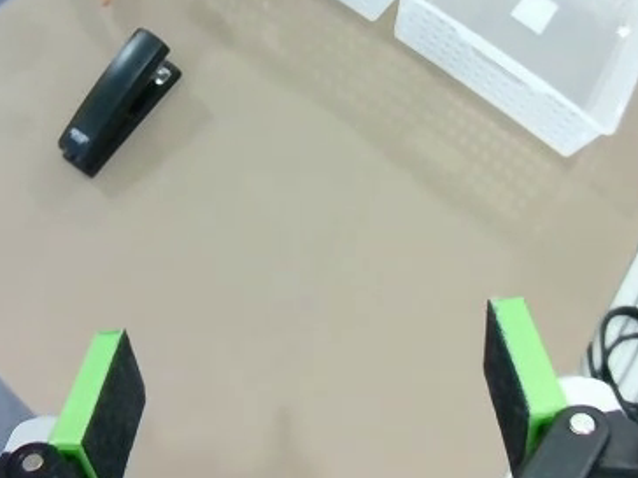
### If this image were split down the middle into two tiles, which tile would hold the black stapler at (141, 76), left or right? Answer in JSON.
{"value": "left"}

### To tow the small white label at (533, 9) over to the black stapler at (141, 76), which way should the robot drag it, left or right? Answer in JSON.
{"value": "left"}

